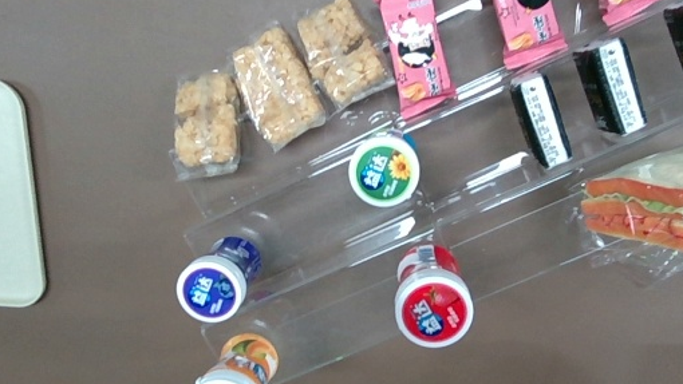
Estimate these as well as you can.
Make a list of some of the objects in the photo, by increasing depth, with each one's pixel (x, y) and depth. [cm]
- white bottle red label: [434, 305]; 36.1 cm
- white bottle green label: [382, 173]; 40.2 cm
- black and white package: [605, 71]; 40.3 cm
- black and white package: [533, 98]; 40.8 cm

